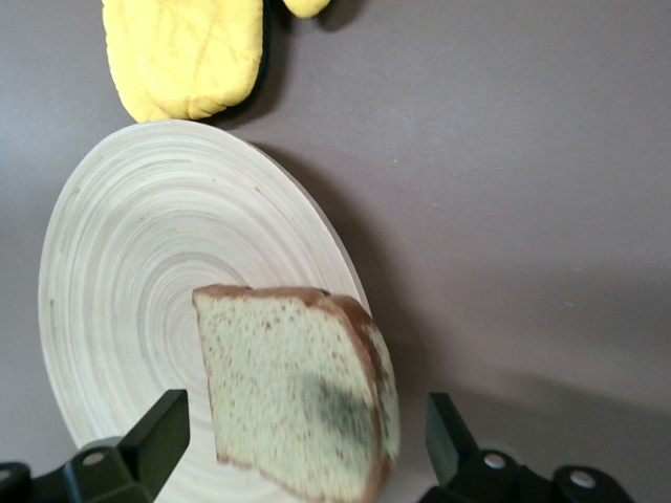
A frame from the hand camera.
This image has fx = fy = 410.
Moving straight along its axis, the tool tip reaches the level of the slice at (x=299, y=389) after 0.038 m.
